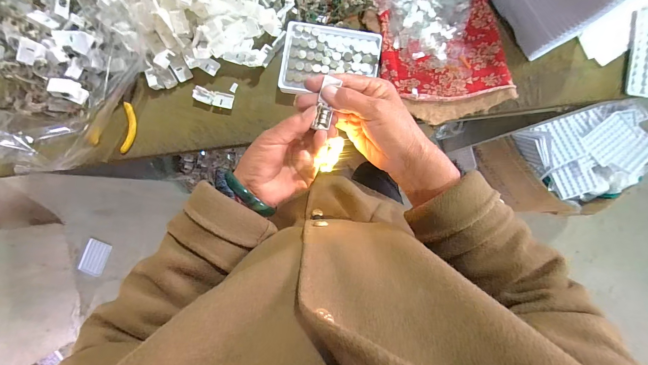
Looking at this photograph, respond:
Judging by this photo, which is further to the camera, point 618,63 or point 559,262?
point 618,63

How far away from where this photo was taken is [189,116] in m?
0.392

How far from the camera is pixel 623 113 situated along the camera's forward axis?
28.96 inches

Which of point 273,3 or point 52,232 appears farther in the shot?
point 52,232

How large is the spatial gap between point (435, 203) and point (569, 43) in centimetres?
33.7

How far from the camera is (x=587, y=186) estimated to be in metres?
0.752

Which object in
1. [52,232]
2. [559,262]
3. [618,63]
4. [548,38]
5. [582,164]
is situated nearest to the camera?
[559,262]

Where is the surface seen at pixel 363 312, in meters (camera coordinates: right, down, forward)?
(0.028, 0.093, 0.197)

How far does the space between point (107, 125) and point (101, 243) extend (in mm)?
932

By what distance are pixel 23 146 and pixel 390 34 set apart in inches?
17.63

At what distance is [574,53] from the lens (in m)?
0.390

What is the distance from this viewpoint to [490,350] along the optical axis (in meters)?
0.161

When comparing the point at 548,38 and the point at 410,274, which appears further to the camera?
the point at 548,38

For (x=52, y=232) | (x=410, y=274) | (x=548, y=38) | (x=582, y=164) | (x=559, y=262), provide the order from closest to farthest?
(x=410, y=274) < (x=559, y=262) < (x=548, y=38) < (x=582, y=164) < (x=52, y=232)

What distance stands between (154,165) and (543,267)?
35.36 inches

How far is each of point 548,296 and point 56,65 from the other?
0.581 meters

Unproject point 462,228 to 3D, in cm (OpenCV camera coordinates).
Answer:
(13.5, 4.5, 26.9)

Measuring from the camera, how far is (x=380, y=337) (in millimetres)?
182

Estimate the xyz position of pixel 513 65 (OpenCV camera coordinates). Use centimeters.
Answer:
(27.2, -16.8, 39.6)

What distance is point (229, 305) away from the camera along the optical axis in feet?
0.635

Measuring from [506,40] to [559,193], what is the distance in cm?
60.5

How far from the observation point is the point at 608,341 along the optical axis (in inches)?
8.12

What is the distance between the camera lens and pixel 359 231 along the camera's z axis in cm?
28.0
